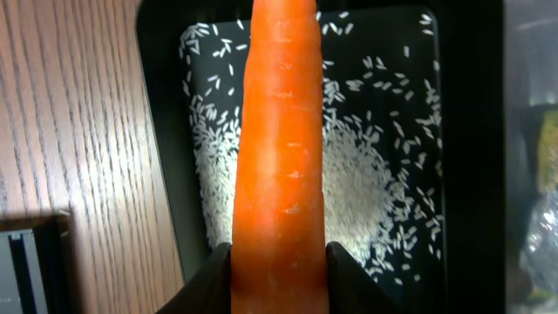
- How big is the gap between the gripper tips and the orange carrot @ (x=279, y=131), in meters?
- Looks like 0.043 meters.
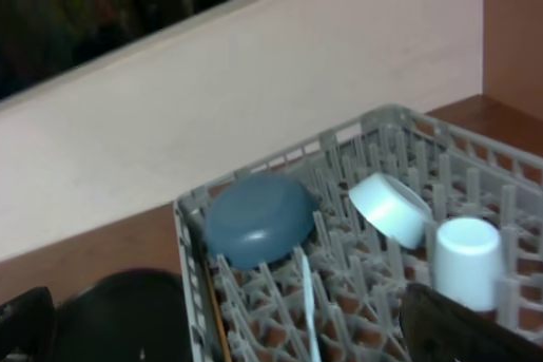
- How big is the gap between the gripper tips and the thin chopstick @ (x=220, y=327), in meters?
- Looks like 0.438 meters.
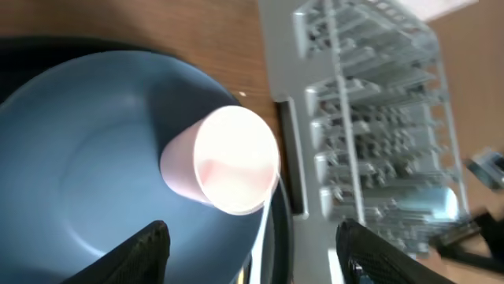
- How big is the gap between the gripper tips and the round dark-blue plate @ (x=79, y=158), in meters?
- Looks like 0.164 meters.
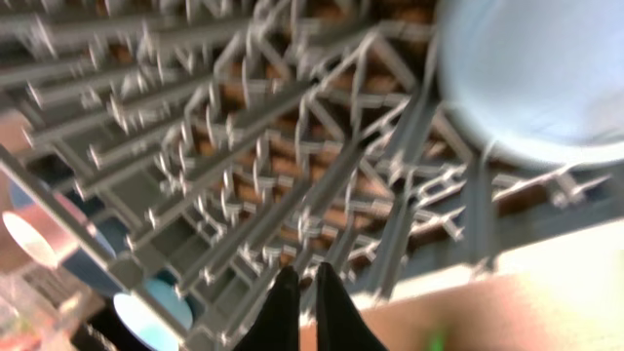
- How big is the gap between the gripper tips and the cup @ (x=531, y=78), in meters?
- Looks like 0.132 meters.
